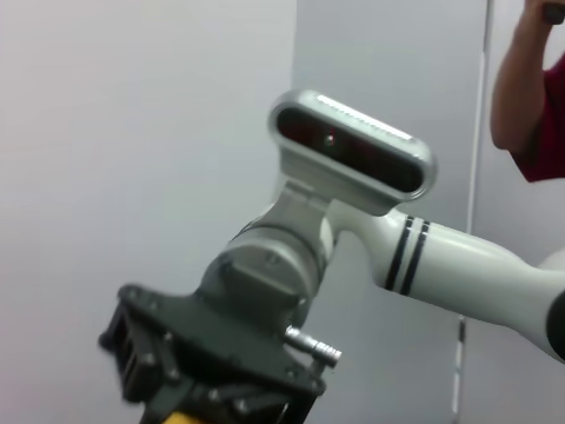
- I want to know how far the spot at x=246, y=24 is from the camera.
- 84.4 cm
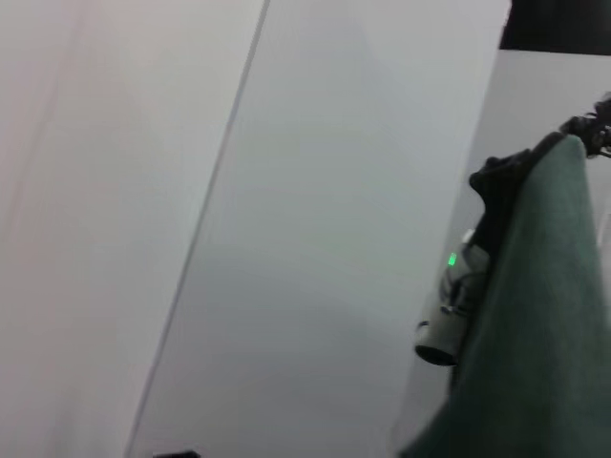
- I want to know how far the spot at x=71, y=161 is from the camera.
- 64.4 cm
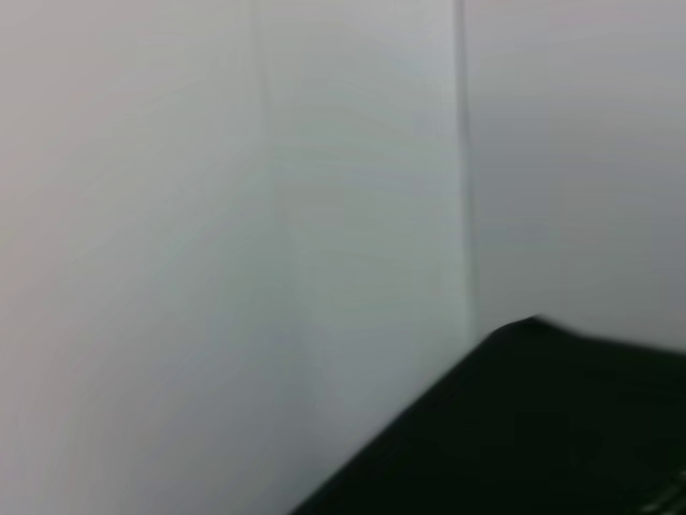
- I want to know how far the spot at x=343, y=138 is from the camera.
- 74.4 cm
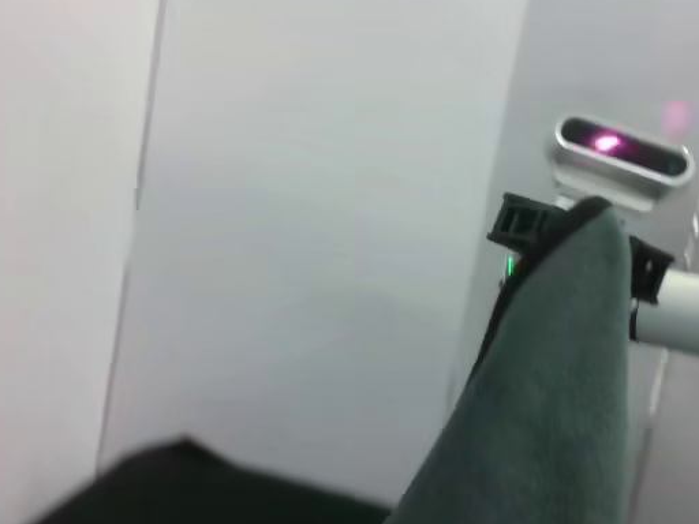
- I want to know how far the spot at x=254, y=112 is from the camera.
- 89.9 cm
